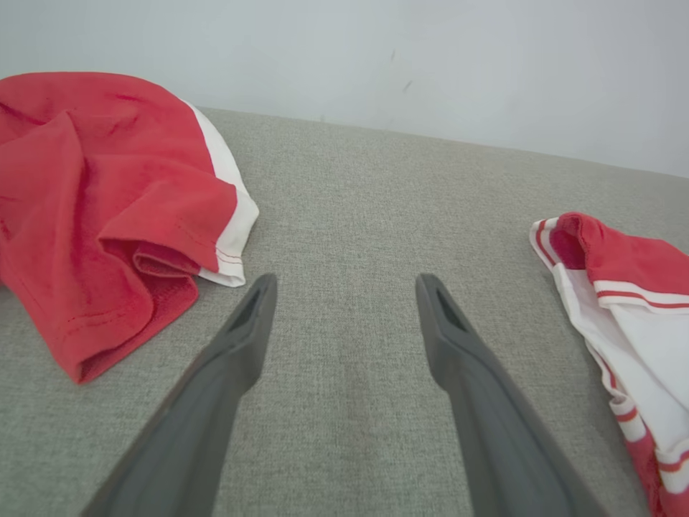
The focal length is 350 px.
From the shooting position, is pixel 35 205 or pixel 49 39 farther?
pixel 49 39

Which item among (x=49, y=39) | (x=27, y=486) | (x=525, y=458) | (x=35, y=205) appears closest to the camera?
(x=525, y=458)

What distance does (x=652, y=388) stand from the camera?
16.8 centimetres

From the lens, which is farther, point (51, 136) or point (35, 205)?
point (51, 136)

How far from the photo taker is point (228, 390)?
75mm

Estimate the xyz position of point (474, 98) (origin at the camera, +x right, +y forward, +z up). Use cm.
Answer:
(19.4, 51.6, 24.1)

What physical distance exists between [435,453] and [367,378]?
0.04 m

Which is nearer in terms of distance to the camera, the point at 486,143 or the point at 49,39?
the point at 49,39

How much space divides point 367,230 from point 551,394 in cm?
13.5

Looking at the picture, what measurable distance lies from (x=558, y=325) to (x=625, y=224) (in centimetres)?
17.1

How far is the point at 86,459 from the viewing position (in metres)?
0.13

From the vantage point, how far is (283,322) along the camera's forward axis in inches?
6.82

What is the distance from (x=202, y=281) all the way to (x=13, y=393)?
0.09m

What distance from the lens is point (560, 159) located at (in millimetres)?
401

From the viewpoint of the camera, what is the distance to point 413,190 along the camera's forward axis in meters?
0.27

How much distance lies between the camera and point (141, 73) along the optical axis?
17.85 inches

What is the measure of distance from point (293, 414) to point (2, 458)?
4.22 inches

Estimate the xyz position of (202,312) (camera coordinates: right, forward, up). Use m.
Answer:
(-0.069, 0.169, -0.026)

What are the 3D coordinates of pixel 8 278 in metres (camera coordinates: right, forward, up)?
(-0.147, 0.146, -0.009)

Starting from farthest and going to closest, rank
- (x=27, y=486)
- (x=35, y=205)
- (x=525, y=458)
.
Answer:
1. (x=35, y=205)
2. (x=27, y=486)
3. (x=525, y=458)

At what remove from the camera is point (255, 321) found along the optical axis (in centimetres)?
8.7

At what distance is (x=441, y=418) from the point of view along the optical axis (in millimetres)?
157

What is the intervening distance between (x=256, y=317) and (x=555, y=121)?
633 mm
